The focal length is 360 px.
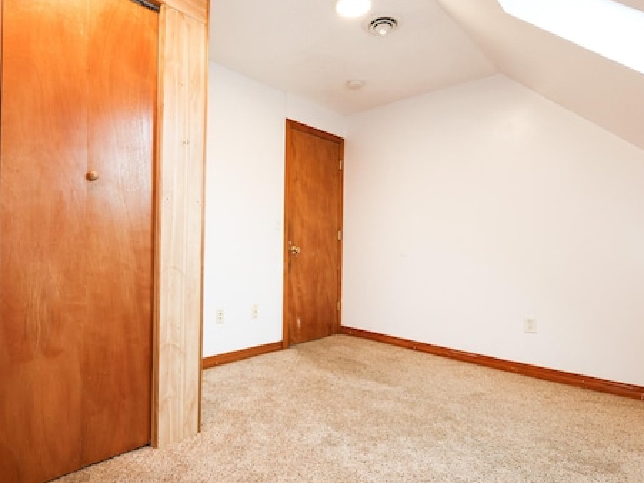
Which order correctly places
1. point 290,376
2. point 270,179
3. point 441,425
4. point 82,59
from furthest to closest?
point 270,179 → point 290,376 → point 441,425 → point 82,59

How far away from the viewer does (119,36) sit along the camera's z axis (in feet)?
4.73

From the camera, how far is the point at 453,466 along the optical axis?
1601mm

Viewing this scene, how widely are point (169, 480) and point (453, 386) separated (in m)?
1.94

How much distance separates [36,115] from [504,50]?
267cm

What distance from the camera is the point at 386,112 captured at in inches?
148

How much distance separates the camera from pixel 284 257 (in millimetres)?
3371

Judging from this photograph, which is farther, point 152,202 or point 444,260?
point 444,260

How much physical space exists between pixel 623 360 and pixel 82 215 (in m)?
3.29

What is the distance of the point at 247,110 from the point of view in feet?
10.0

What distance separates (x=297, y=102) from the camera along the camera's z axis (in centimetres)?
352

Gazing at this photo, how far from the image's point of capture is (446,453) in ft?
5.59

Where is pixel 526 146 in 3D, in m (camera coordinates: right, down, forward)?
(1.51, -0.72, 3.02)

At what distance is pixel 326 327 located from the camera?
3813 mm

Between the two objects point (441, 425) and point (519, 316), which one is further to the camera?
point (519, 316)

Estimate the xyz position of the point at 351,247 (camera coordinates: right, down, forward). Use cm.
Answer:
(29, 7, 394)

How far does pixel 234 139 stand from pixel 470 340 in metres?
2.57

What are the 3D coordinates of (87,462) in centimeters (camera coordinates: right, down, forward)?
(-95, 89, 133)

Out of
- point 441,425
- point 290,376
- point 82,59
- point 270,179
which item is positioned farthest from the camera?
point 270,179

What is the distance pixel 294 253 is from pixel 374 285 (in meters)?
0.90

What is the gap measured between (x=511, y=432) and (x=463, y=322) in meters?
1.33

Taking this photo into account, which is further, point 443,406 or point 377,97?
point 377,97

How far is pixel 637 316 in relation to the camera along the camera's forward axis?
2.62m
